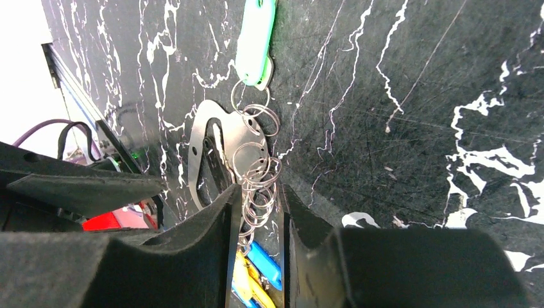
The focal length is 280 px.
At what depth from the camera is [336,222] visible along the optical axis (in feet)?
0.503

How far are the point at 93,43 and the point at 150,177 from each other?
243 mm

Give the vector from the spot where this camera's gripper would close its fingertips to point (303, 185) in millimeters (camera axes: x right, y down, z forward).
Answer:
(26, -1, 12)

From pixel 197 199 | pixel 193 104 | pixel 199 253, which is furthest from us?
pixel 197 199

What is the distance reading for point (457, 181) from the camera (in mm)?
102

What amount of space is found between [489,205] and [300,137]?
0.086 metres

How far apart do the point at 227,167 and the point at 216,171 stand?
2.4 cm

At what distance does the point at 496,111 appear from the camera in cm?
8.7

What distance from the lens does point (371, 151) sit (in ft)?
0.403

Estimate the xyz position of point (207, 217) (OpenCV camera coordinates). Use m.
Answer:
(-0.022, 0.021, 0.096)

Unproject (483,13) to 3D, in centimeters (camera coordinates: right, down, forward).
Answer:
(6.2, -4.2, 8.1)

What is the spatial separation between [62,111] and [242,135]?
2.046 feet

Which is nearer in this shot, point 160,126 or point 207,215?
point 207,215

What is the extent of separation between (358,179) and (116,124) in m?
0.363

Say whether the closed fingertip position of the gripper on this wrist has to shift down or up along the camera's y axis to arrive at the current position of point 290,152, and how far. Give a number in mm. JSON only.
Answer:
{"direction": "up", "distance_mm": 20}

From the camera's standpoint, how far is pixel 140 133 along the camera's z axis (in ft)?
1.067

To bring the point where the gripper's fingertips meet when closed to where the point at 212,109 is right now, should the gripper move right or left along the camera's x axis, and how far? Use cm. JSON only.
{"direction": "left", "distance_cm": 3.5}

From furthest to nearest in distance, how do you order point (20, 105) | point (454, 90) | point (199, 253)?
point (20, 105) > point (454, 90) > point (199, 253)

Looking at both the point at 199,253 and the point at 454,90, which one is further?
the point at 454,90

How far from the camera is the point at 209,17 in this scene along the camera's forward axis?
0.167m

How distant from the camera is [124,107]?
1.108 ft

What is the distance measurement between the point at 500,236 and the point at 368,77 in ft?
0.247

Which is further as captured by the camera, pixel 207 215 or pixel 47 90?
pixel 47 90

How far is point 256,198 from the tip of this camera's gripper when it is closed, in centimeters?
5.2

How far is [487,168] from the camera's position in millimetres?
94

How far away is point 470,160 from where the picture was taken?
97 mm

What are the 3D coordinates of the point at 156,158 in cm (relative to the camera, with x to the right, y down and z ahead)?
(-13.3, 0.1, 31.8)
